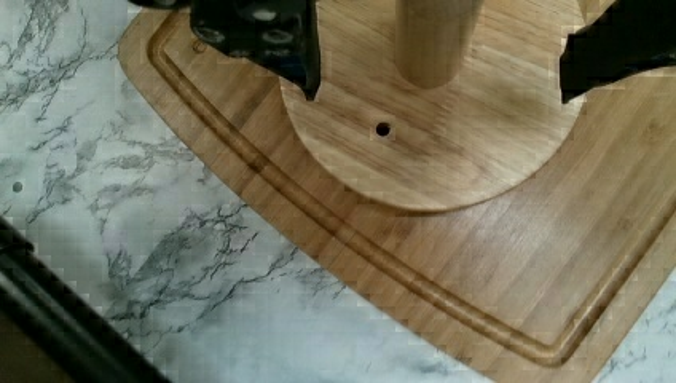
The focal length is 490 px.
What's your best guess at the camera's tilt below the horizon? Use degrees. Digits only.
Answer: 81
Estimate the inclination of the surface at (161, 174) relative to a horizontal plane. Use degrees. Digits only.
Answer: 0
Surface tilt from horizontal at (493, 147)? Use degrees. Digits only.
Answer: 1
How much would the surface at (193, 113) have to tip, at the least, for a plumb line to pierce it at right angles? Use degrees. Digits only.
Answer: 0
